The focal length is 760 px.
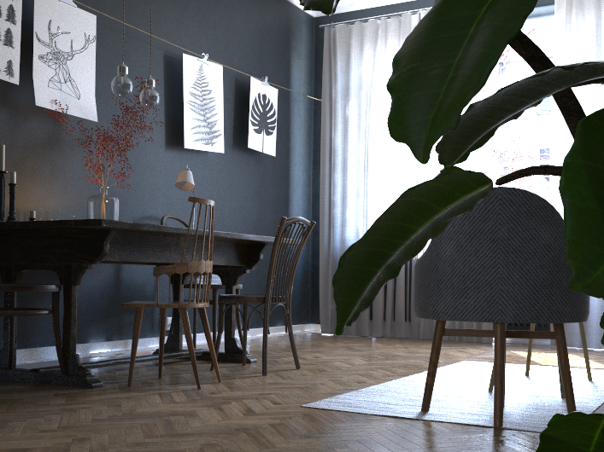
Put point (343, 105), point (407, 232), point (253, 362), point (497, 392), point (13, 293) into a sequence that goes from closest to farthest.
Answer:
point (407, 232), point (497, 392), point (13, 293), point (253, 362), point (343, 105)

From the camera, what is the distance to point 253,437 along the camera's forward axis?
2315 mm

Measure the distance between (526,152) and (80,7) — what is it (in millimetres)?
3658

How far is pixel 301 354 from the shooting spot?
4.92 metres

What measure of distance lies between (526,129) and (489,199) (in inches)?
161

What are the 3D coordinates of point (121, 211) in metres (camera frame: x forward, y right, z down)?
(4.97, -1.16, -0.09)

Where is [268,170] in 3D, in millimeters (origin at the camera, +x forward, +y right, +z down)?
(6489, -280, -464)

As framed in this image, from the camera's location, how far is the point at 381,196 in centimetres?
655

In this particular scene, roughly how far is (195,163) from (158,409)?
10.1 ft

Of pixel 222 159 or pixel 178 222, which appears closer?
pixel 178 222

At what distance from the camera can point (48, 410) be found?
275cm

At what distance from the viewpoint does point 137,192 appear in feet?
16.7

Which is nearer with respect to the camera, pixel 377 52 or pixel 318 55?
pixel 377 52

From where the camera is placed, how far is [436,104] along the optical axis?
37cm

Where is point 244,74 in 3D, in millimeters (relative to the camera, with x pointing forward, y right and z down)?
(6218, -457, -1215)

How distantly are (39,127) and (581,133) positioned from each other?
445 centimetres

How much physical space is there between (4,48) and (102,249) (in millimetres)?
1487

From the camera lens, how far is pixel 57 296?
3405 mm

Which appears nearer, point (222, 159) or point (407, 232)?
point (407, 232)

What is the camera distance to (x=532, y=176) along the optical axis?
6.12m

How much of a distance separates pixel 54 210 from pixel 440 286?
8.82ft

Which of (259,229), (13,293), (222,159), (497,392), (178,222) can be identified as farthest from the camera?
(259,229)

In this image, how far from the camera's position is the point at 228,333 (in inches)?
175
